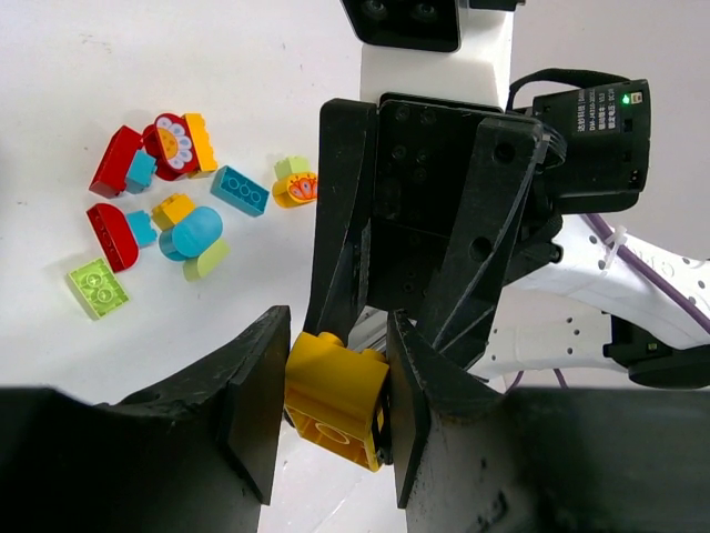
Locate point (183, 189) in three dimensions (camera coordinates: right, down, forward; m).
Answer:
(-0.189, -0.089, 0.479)

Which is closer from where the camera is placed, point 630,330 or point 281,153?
point 630,330

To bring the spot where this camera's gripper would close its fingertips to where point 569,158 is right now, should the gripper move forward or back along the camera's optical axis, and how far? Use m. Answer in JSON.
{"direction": "forward", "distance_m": 0.066}

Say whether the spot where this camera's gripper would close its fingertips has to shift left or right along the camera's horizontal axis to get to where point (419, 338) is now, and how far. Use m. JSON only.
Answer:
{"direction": "right", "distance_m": 0.023}

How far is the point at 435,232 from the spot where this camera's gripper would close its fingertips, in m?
0.063

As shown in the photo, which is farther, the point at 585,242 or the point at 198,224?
the point at 198,224

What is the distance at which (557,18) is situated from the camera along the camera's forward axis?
68.9cm

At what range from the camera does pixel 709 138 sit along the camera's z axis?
0.614 meters

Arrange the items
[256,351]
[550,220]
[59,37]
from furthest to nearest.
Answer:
1. [59,37]
2. [550,220]
3. [256,351]

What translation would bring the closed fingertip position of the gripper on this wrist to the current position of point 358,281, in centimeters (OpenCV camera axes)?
(0.8, -1.2, 4.0)

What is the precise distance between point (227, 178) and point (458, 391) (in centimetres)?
47.9

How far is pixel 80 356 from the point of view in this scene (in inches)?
15.12

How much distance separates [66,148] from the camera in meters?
0.399

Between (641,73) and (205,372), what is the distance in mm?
783

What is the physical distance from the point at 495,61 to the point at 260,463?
150mm

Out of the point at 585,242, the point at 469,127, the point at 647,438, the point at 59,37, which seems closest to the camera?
the point at 647,438

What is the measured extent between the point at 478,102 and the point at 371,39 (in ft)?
0.158

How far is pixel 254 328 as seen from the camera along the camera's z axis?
0.123m

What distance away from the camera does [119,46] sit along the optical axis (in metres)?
0.449

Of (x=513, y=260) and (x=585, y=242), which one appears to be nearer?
(x=513, y=260)

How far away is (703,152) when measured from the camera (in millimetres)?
622

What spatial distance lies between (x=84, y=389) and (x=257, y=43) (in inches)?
18.68

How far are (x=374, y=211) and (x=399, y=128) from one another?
1.49 inches

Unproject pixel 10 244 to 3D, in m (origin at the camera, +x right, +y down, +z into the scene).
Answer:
(-0.287, -0.021, 0.358)

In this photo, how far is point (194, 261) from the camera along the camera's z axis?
449 millimetres

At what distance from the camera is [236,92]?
551 mm

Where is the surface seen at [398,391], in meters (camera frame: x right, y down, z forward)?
(0.009, 0.026, 0.093)
